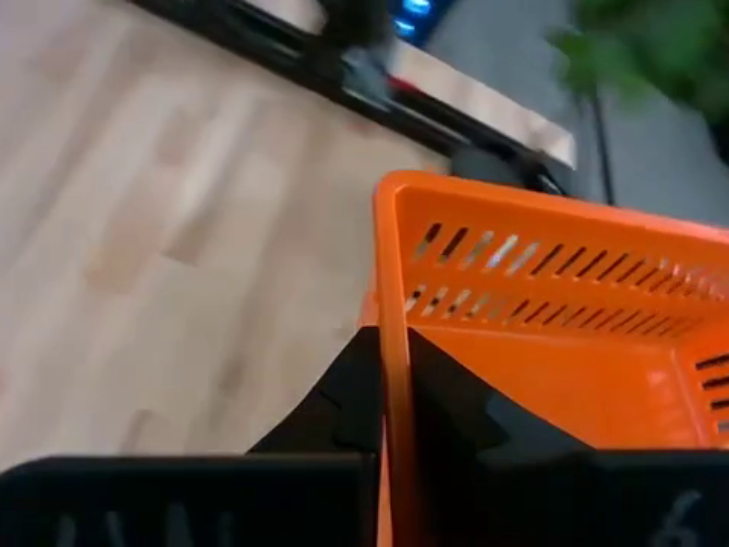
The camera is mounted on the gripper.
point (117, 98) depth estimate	48.3 cm
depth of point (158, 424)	37.2 cm
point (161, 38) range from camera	53.8 cm
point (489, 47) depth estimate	245.1 cm
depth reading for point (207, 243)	45.5 cm
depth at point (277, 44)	57.8 cm
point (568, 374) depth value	18.7 cm
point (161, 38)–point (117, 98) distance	10.3 cm
